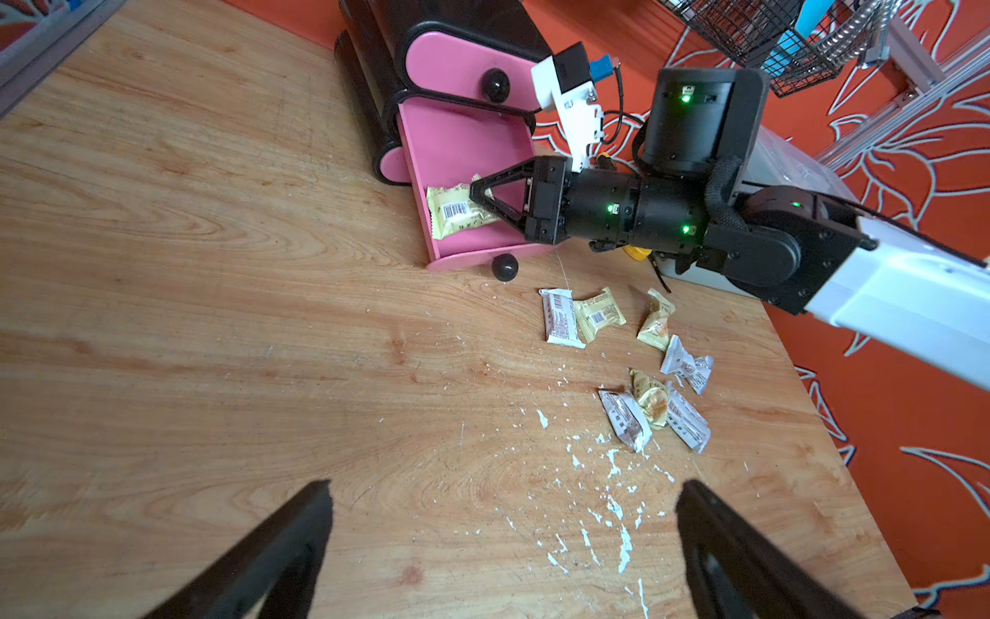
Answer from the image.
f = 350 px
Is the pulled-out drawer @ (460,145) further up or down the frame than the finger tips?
up
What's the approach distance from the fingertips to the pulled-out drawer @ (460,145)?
36.5 centimeters
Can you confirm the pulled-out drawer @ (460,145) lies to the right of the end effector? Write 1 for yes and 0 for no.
0
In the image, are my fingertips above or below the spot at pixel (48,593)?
above
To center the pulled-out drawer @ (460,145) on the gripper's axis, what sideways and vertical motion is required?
left 4.5 centimeters; up 5.7 centimeters
